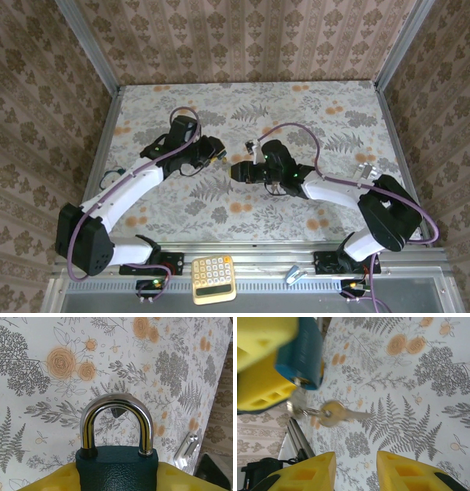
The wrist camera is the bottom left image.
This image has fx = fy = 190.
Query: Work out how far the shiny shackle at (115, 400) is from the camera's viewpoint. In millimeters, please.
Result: 77
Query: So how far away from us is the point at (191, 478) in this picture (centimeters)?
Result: 7.4
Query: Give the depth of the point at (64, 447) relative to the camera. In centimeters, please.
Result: 27.2
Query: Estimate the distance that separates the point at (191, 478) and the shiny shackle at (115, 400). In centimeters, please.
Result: 4.3
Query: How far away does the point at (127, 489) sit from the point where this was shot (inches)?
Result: 3.3
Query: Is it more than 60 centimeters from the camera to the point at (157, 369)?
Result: No.
